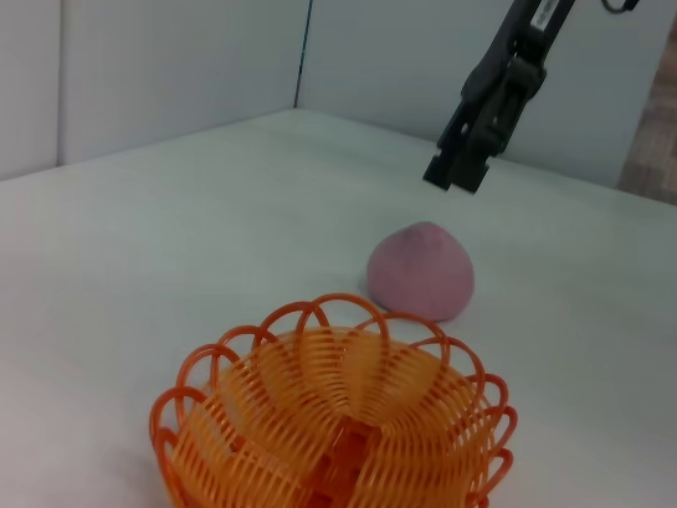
Where along the depth axis is point column 457, row 231, counting from the camera? Report lengths in millimetres. Digits only. -> 582
Where along the depth axis is the basket @ column 333, row 446, counting from the camera? Report lengths in millimetres. Digits only. -> 303
Where along the depth axis is point column 386, row 167, counting from the camera? Report lengths in millimetres. Digits only. -> 714
Where along the depth axis is point column 562, row 447, counting from the camera? Report lengths in millimetres. Digits only. -> 346
Where along the depth axis is point column 439, row 58, counting from the camera? Report lengths in millimetres. Digits only. -> 810
Where along the depth axis is point column 471, row 240, counting from the camera? Report lengths in millimetres. Digits only. -> 570
